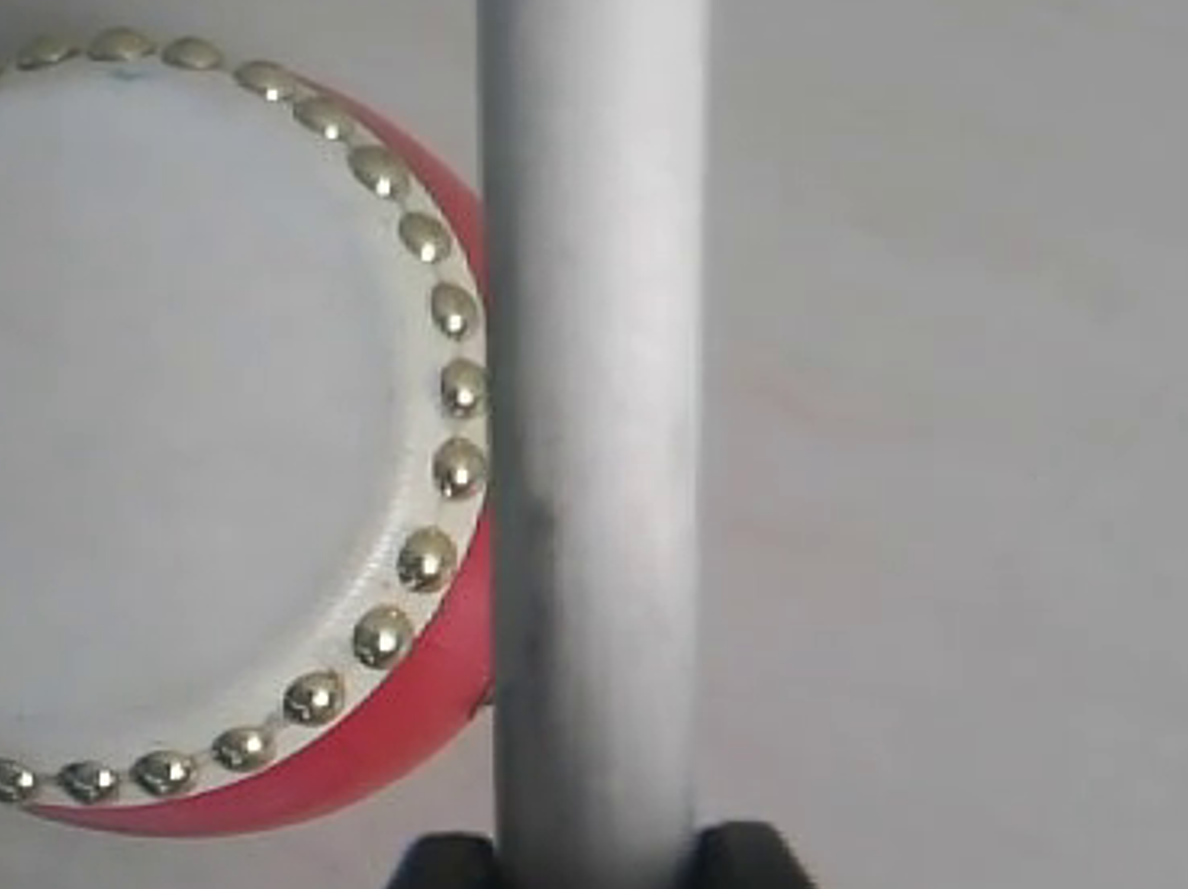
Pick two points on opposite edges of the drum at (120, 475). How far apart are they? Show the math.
Real size ≈ 12.5 cm
Edges: (120, 30), (120, 829)
Apparent size = 829 − 30 = 799 px
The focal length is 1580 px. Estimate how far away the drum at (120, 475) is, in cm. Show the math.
Depth = focal length × real size ÷ apparent size = 1580 × 12.5 ÷ 799 = 24.7 cm
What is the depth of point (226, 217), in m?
0.240
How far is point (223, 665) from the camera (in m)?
0.234
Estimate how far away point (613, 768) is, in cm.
10.3
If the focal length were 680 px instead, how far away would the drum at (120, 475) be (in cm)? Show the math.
Depth = focal length × real size ÷ apparent size = 680 × 12.5 ÷ 799 = 10.6 cm
